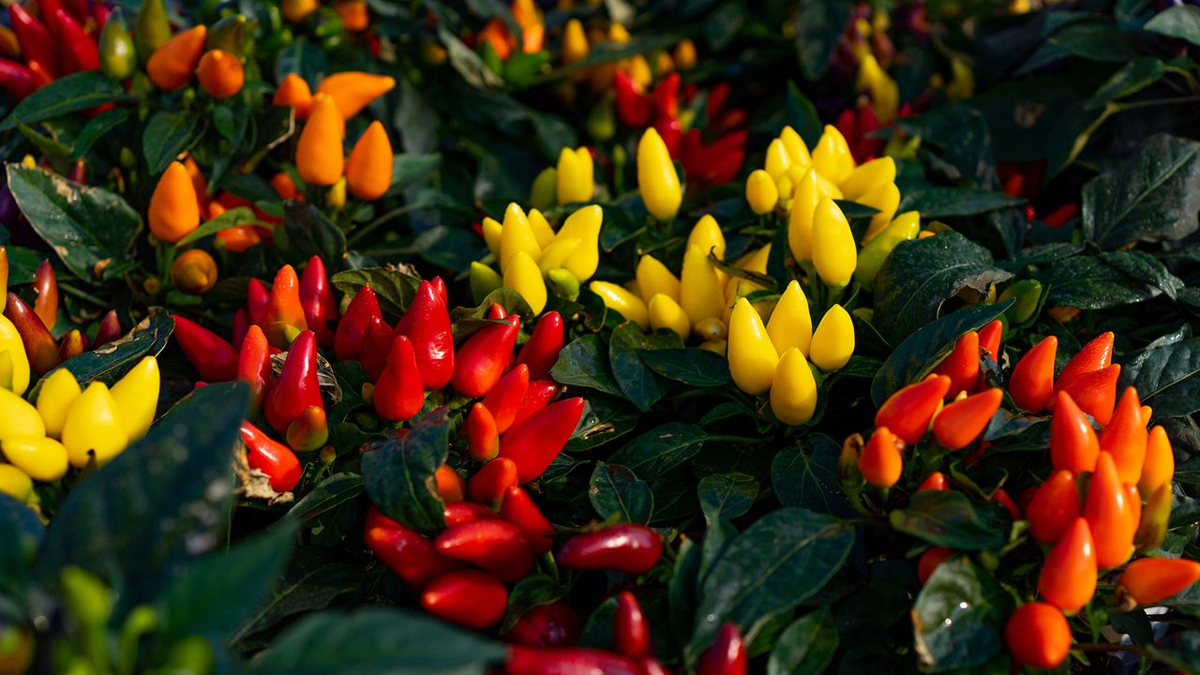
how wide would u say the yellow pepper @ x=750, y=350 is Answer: 0.012 meters
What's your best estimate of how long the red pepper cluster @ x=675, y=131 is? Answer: 0.059 meters
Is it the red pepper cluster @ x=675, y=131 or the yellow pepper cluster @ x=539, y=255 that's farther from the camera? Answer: the red pepper cluster
